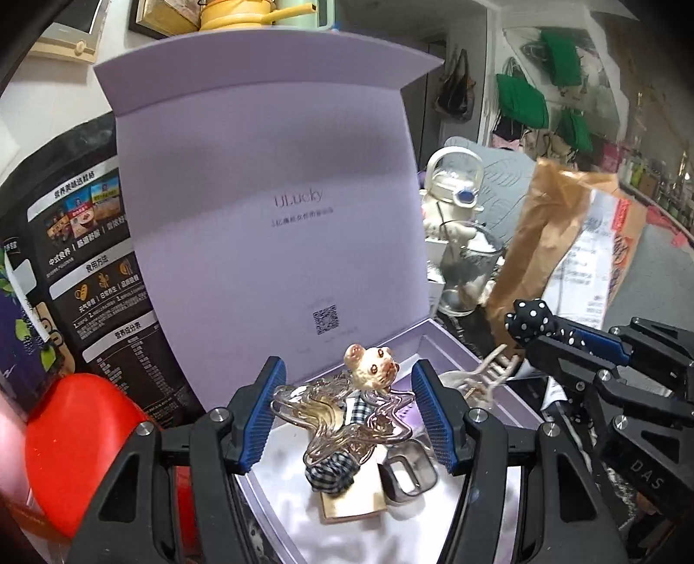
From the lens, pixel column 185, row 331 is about 145 millimeters away.
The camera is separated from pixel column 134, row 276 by 125 millimeters.
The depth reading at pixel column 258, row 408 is 80 millimeters.
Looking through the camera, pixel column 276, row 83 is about 132 millimeters away.
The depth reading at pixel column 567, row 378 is 86 millimeters.
